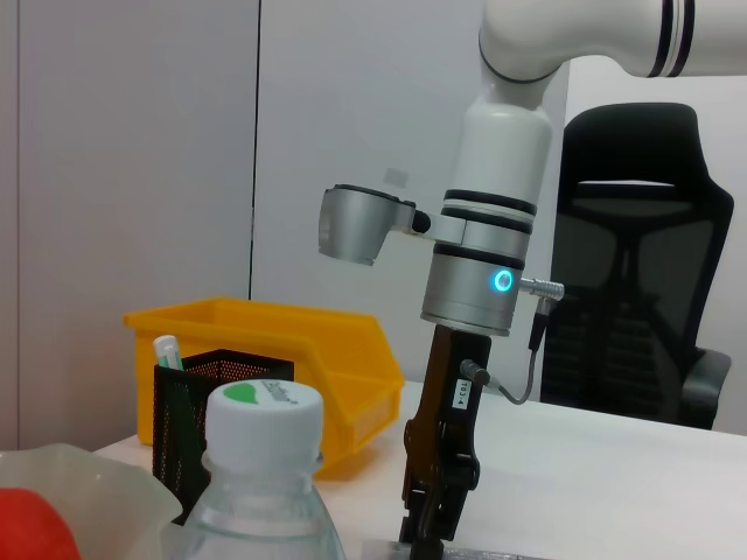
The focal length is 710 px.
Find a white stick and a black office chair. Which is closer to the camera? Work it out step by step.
White stick: at (167, 351), depth ≈ 49.2 cm
Black office chair: at (636, 303), depth ≈ 168.3 cm
Compare the depths: 49.2 < 168.3
Closer to the camera: white stick
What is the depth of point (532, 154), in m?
0.43
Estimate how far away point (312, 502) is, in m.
0.20
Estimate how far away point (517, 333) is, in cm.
89.1
